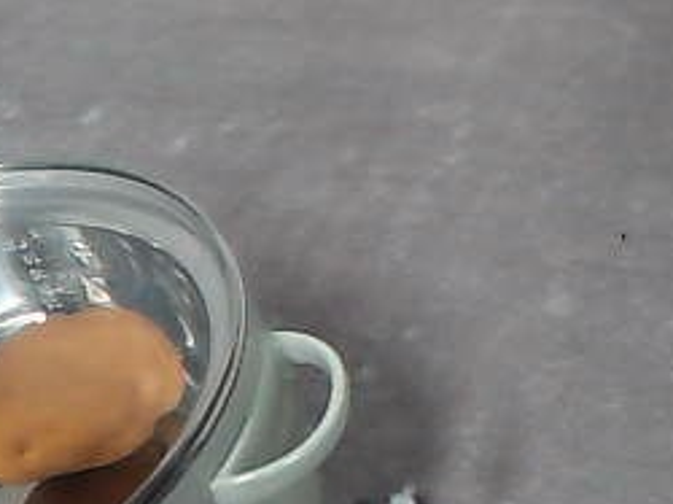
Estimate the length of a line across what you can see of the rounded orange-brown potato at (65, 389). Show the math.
Actual span ≈ 6.0 cm
Edges: (49, 320), (83, 467)
Span in pixels = sqrt((83 - 49)^2 + (467 - 320)^2) = 151 px
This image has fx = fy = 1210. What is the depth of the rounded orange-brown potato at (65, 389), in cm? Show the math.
Distance = focal length * actual span / span in pixels = 1210 * 6.0 / 151 = 48.1 cm
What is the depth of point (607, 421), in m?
0.534
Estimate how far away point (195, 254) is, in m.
0.474
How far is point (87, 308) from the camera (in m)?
0.508
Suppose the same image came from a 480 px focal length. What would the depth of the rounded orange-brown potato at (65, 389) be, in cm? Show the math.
Distance = focal length * actual span / span in pixels = 480 * 6.0 / 151 = 19.1 cm
